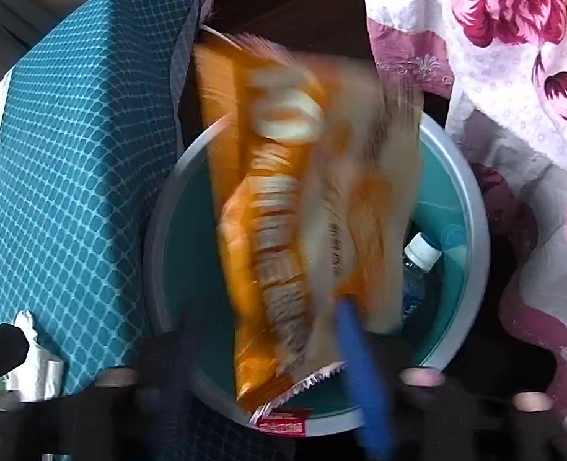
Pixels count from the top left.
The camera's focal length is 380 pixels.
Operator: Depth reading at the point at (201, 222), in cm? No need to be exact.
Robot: 31 centimetres
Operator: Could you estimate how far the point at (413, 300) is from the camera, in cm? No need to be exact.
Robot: 33 centimetres
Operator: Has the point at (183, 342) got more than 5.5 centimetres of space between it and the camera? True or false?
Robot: True
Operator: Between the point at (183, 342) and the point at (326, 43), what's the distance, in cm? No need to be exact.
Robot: 94 centimetres
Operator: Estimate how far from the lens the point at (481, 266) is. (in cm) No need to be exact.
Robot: 19 centimetres
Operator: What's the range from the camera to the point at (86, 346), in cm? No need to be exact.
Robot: 21 centimetres
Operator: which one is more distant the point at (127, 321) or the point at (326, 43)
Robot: The point at (326, 43)
